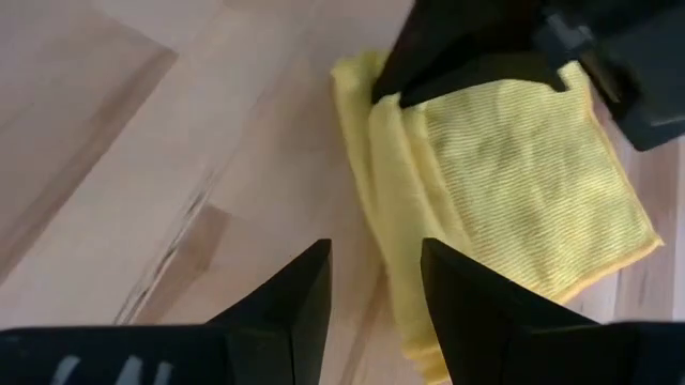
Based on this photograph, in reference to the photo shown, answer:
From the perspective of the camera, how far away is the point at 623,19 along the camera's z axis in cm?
11.3

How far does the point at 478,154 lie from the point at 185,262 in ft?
0.492

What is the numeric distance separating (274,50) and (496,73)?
105mm

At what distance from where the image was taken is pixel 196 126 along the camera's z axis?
0.497 feet

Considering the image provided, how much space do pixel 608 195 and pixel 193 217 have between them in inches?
8.84

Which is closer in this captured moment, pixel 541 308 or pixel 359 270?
pixel 541 308

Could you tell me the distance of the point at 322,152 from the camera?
0.166 meters

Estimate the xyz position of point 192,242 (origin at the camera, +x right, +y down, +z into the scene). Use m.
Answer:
(-0.061, 0.019, 0.139)

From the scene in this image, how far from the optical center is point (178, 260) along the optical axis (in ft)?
0.446

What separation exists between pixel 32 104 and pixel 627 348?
0.620ft

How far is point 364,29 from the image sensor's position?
0.193 metres

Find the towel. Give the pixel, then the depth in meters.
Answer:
[503,183], 0.182 meters

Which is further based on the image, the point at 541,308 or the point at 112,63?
the point at 112,63

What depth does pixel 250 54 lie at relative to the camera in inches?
6.63

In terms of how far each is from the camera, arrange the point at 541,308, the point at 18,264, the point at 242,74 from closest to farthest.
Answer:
the point at 541,308 < the point at 18,264 < the point at 242,74

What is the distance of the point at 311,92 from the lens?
173mm

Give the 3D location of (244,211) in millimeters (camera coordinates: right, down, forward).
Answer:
(-43, 7, 148)

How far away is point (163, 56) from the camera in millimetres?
155
